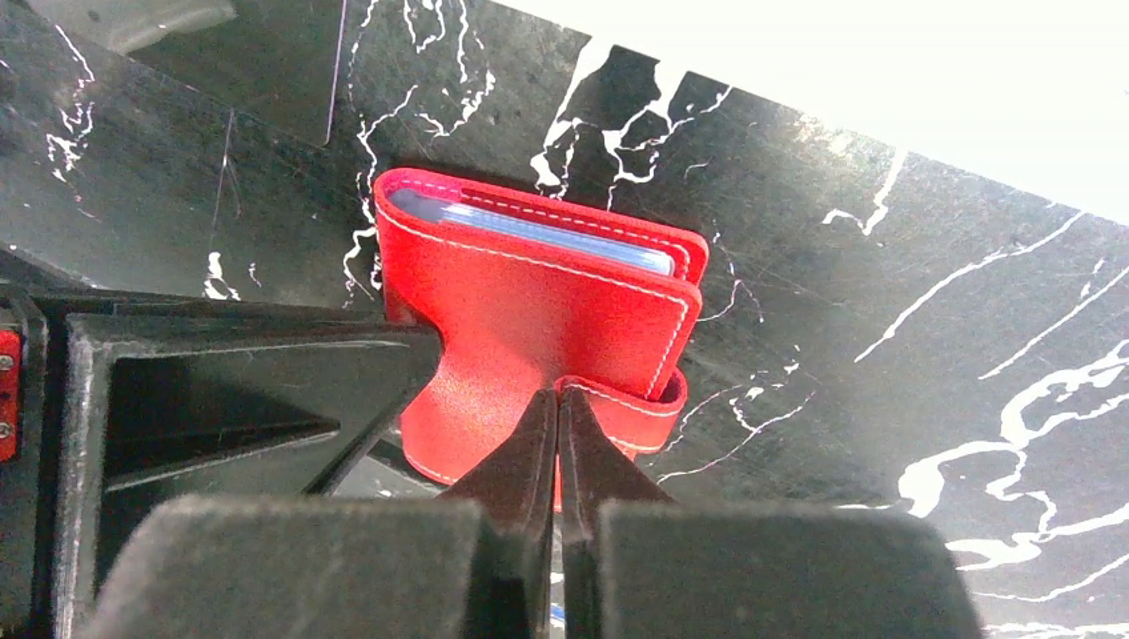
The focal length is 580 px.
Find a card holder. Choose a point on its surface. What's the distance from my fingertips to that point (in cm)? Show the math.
Where the fingertips would meet: at (558, 399), depth ≈ 14.9 cm
Card holder: at (562, 318), depth ≈ 14.0 cm
Ahead = object depth - fingertip depth = 14.0 - 14.9 = -0.9 cm
Right of the fingertips ≈ 0.1 cm
Down from the fingertips ≈ -2.1 cm
Distance = √(ahead² + right² + down²) = √((-0.9)² + 0.1² + (-2.1)²) = 2.3 cm
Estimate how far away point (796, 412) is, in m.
0.163
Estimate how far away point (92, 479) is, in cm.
8.8
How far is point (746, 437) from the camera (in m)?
0.175
